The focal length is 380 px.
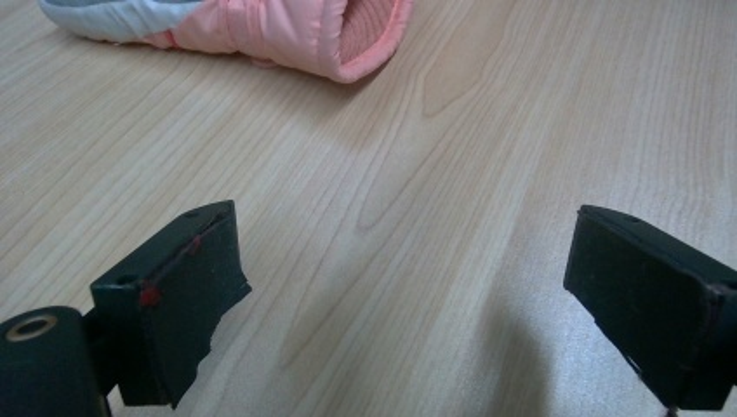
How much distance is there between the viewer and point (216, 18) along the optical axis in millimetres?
163

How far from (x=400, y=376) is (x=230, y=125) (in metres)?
0.123

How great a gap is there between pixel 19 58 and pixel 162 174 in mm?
135

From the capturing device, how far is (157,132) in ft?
0.543

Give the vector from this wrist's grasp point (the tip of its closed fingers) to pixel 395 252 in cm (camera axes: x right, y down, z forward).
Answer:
(-0.1, 0.7, 1.3)

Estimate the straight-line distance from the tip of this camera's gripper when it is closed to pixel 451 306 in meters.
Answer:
0.028

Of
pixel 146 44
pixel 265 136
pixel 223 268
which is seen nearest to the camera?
pixel 223 268

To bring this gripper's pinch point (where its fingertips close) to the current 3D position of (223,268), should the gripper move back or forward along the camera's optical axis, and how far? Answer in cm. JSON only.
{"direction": "back", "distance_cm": 2.7}

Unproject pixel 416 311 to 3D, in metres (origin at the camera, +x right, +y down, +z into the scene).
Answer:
(0.015, 0.032, 0.116)

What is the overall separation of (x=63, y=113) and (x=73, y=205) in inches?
2.34

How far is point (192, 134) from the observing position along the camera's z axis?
0.535 feet

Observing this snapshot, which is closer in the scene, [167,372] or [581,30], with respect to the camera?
[167,372]

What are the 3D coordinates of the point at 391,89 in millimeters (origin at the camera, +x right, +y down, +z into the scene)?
(10, -53, 168)

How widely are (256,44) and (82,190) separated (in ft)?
0.306

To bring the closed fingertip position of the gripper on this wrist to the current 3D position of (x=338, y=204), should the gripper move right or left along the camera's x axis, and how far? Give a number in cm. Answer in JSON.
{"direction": "left", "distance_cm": 2.1}

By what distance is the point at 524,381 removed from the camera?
10.4 centimetres

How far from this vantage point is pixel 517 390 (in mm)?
103

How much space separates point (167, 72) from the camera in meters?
0.187

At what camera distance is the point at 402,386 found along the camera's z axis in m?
0.106

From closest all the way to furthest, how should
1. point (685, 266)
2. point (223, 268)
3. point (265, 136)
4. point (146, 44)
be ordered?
point (685, 266)
point (223, 268)
point (265, 136)
point (146, 44)

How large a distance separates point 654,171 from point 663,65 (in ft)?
0.199

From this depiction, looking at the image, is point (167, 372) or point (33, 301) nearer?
point (167, 372)

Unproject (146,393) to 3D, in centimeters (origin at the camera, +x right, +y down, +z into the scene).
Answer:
(-3.9, 3.2, 6.5)

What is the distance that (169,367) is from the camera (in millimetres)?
66

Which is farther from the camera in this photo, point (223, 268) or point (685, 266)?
point (223, 268)

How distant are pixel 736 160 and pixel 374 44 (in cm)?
14.4

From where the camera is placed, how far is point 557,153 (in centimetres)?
14.2
